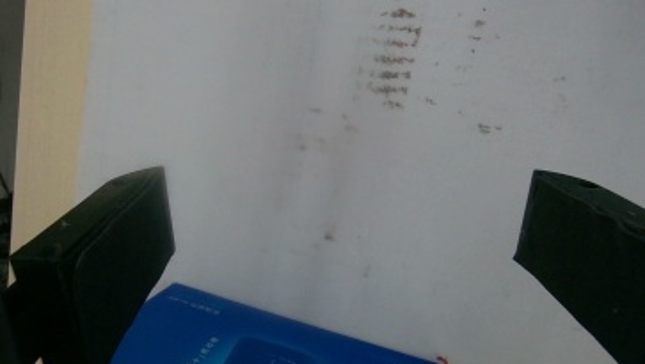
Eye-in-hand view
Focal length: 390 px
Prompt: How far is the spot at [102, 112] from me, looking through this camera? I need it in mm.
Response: 338 mm.

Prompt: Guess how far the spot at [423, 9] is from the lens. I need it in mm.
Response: 280 mm.

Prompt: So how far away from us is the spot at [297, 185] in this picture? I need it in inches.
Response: 12.4 in.

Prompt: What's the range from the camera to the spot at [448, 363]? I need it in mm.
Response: 316 mm.

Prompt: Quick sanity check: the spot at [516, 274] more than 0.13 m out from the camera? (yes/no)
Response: Yes.

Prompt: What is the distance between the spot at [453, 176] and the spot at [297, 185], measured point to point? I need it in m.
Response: 0.121 m.

